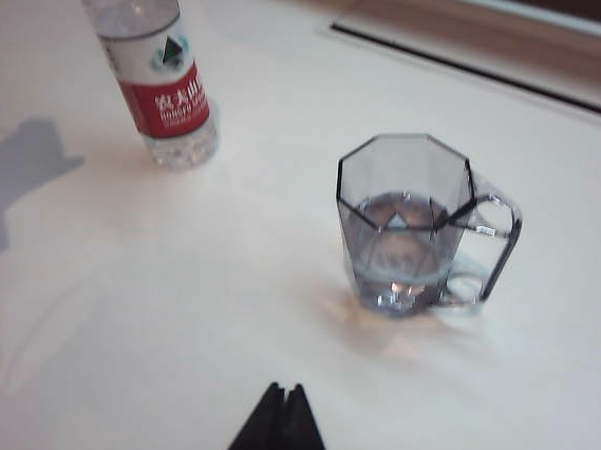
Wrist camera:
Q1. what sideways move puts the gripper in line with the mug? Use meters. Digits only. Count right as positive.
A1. +0.056

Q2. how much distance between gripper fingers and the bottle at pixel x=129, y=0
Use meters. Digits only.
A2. 0.331

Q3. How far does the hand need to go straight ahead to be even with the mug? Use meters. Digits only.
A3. 0.224

